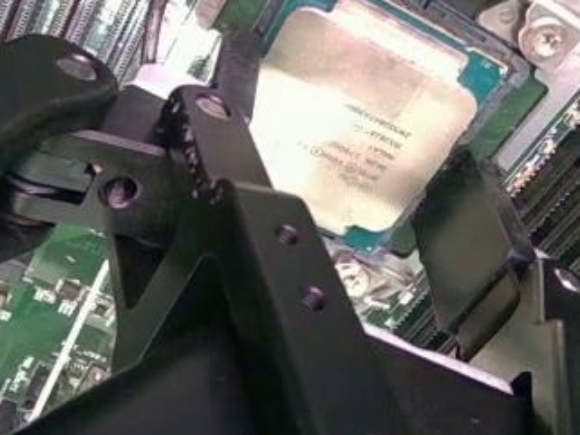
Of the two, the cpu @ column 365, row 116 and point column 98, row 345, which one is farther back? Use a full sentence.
From the camera's viewpoint, the farther of the cpu @ column 365, row 116 and point column 98, row 345 is point column 98, row 345.
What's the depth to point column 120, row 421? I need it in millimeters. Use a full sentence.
The camera sees point column 120, row 421 at a depth of 66 millimetres.
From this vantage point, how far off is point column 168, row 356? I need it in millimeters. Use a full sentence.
The camera is separated from point column 168, row 356 by 75 millimetres.
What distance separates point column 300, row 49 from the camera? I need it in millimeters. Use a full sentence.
Relative to the camera, point column 300, row 49 sits at a depth of 137 millimetres.
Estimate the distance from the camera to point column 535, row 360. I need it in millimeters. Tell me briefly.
Point column 535, row 360 sits 98 millimetres from the camera.
